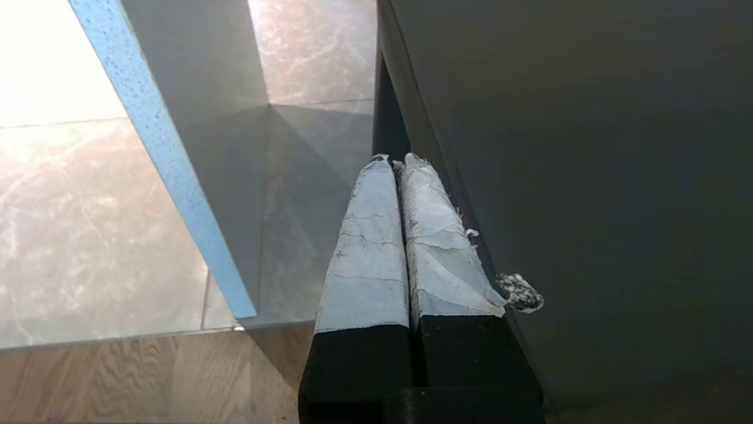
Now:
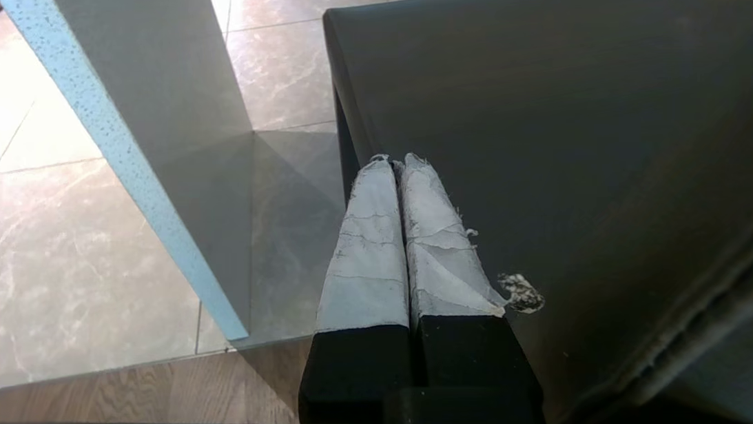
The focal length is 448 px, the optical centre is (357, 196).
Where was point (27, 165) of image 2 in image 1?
[33, 121]
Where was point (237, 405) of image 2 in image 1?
[241, 386]
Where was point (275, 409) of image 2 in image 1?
[281, 393]
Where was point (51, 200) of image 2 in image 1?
[57, 160]
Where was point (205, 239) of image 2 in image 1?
[223, 214]
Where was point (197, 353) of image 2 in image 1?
[203, 329]
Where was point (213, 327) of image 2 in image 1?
[221, 303]
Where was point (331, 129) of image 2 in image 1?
[349, 109]
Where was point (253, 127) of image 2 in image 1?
[270, 100]
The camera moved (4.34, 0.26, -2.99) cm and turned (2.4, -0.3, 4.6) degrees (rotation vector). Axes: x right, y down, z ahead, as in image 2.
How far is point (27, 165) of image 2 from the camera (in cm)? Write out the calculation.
In image 1: (33, 121)
Lens distortion: small
With the camera's turn undone = (33, 121) rotated by (-2.4, 0.3, -4.6) degrees = (34, 166)
Shift in x = 34 - 27 = 7 px, too small to triangulate
Depth ≈ 121.5 cm
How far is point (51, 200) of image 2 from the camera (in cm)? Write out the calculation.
In image 1: (57, 160)
Lens distortion: small
With the camera's turn undone = (57, 160) rotated by (-2.4, 0.3, -4.6) degrees = (60, 203)
Shift in x = 60 - 51 = 9 px, too small to triangulate
Depth ≈ 111.7 cm
